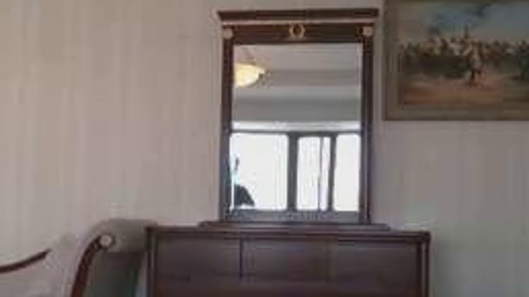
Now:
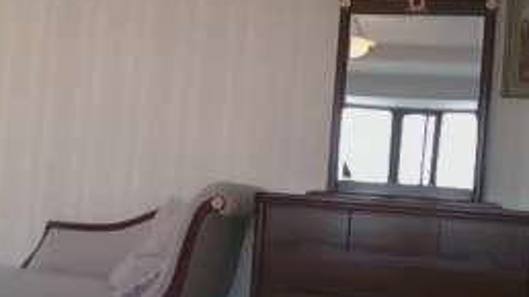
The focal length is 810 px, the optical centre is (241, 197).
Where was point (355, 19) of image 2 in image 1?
[240, 49]
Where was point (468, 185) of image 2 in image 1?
[356, 208]
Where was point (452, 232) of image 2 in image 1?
[341, 256]
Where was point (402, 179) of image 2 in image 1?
[295, 204]
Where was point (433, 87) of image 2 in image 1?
[319, 111]
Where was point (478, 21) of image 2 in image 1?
[357, 47]
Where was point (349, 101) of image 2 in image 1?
[238, 129]
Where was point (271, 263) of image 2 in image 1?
[166, 296]
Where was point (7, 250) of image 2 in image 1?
out of view
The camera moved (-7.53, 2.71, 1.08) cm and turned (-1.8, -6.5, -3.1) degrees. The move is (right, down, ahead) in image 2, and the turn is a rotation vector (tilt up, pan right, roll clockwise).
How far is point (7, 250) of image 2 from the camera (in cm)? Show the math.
In image 1: out of view, so can't triangulate
Depth ≈ 418.7 cm
